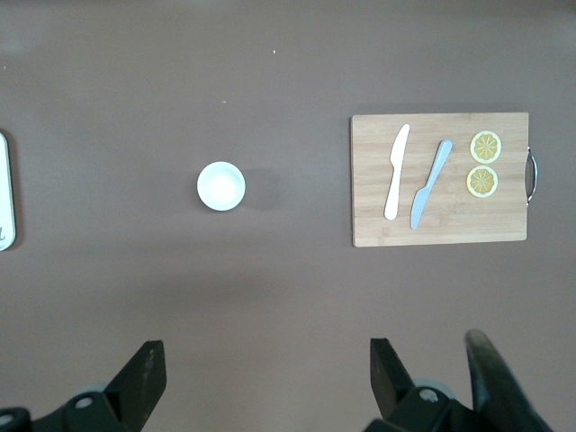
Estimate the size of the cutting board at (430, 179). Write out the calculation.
Physical size ≈ 32.8 cm
Opposite edges: (352, 181), (524, 177)
Size in the image = √((524 − 352)² + (181 − 177)²) = 172 px
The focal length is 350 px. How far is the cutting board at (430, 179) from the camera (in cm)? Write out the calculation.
Depth = focal length × physical size ÷ size in the image = 350 × 32.8 ÷ 172 = 66.7 cm
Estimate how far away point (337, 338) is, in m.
0.67
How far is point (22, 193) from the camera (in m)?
0.62
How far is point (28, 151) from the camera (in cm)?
61.4
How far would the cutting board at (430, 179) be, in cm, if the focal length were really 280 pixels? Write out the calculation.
Depth = focal length × physical size ÷ size in the image = 280 × 32.8 ÷ 172 = 53.4 cm
